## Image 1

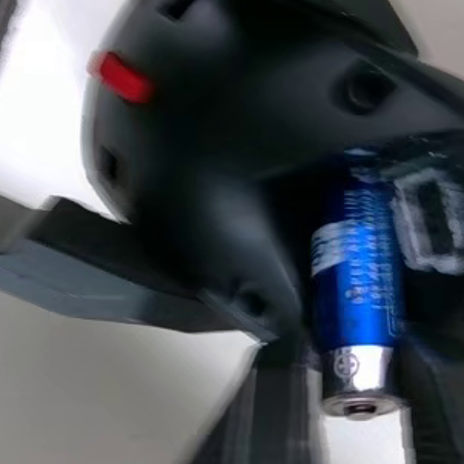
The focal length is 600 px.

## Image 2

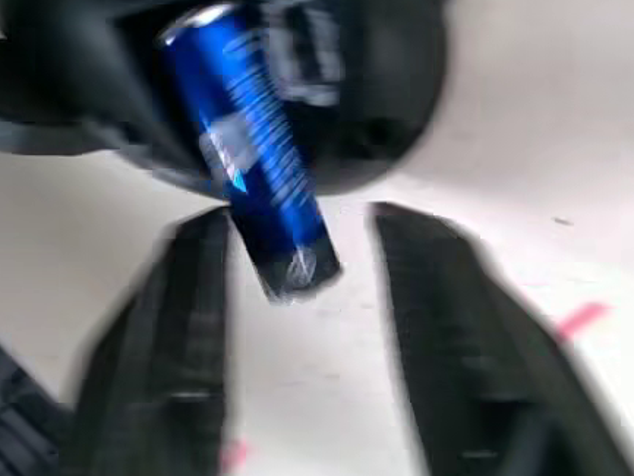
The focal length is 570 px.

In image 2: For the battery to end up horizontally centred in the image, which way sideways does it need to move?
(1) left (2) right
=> 2
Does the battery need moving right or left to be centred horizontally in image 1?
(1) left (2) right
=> 1
